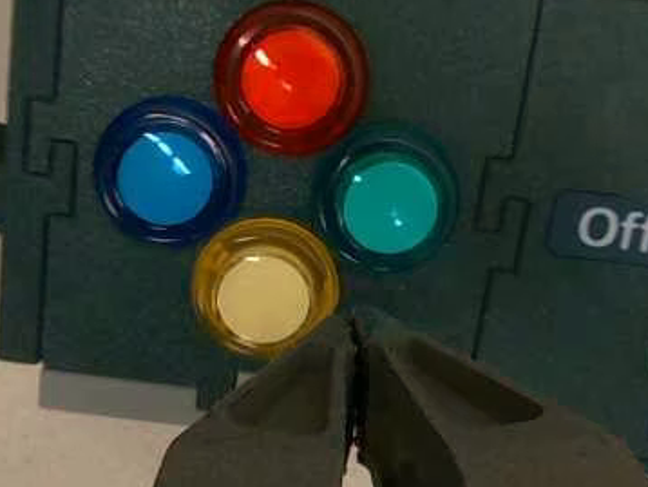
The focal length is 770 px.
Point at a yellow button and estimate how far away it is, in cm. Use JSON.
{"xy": [265, 286], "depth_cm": 16.4}
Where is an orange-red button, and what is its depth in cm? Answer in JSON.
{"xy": [292, 76], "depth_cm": 15.4}
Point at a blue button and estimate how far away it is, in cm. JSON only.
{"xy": [171, 172], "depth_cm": 15.8}
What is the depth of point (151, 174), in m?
0.158
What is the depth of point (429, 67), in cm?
16.2
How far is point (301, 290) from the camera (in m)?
0.164
